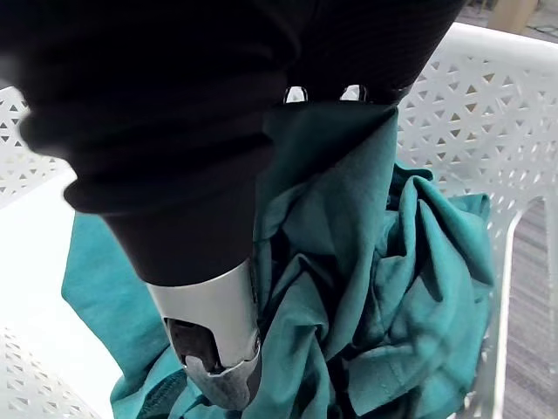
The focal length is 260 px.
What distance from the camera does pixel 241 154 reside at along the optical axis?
0.176 ft

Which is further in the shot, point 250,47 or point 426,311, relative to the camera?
point 426,311

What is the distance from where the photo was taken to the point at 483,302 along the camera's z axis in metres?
0.116

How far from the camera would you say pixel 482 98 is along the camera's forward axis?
6.65 inches

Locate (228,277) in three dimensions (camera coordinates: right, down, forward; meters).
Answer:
(-0.011, 0.015, 0.066)

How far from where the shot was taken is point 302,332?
92 mm

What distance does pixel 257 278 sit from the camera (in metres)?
0.091

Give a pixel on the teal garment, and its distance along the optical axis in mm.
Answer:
[391,262], 111 mm

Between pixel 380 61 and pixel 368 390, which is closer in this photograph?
pixel 380 61

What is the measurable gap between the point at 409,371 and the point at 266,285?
68mm

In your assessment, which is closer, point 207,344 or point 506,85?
point 207,344

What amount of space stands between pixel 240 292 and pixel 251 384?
1.33 inches

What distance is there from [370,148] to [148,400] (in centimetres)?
14.9

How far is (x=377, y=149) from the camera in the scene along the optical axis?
7.8 cm

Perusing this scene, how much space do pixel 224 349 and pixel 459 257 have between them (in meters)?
0.106

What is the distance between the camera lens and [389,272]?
110mm

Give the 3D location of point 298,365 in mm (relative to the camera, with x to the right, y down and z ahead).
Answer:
(9, 51, 91)

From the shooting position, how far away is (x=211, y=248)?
6.1cm
